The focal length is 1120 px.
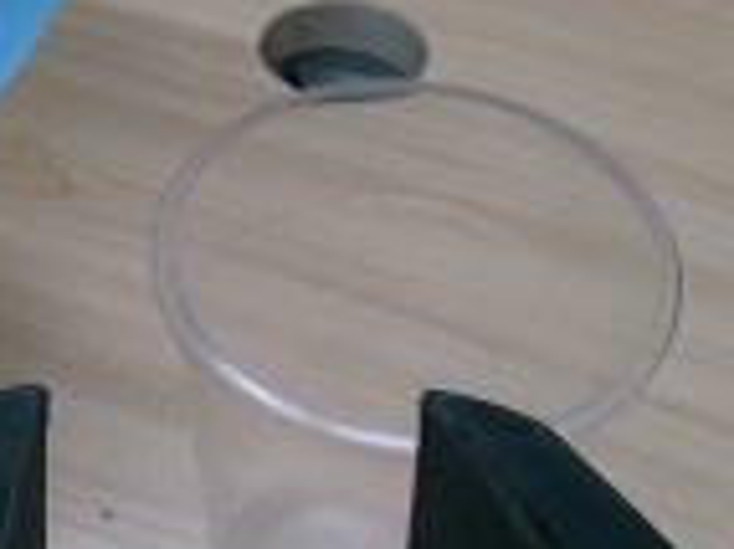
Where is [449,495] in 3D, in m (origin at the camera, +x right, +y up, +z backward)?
(0.007, -0.019, -0.097)

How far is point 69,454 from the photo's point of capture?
23.3 cm

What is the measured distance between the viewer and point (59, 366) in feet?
0.816

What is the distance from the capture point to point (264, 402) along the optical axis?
0.134m

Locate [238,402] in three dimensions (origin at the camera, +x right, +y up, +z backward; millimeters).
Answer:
(-16, -16, -139)

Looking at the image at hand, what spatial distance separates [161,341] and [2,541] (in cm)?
18.5

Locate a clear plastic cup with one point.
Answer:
[387, 382]

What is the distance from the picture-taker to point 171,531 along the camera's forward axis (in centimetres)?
22.3

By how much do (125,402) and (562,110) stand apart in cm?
15.8

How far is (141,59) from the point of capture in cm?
33.2

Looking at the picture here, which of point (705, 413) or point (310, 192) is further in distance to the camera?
point (705, 413)

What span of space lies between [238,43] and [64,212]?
0.088 meters

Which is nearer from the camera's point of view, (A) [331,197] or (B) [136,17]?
(A) [331,197]

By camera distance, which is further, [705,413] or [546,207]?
[705,413]

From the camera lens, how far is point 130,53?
1.092 ft

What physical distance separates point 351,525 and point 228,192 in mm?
54

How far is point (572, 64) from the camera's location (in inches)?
13.85

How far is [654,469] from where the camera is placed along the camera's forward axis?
0.828ft
